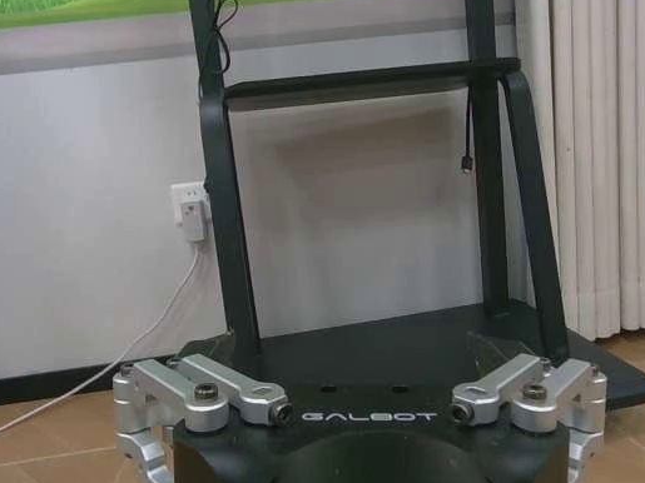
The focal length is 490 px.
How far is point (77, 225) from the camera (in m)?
1.032
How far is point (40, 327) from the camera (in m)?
1.061
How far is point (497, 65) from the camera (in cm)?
77.7
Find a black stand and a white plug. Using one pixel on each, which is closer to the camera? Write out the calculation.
Black stand: pixel (418, 348), depth ≈ 93.4 cm
White plug: pixel (188, 195), depth ≈ 103.4 cm
Depths: 93.4 < 103.4
Closer: black stand
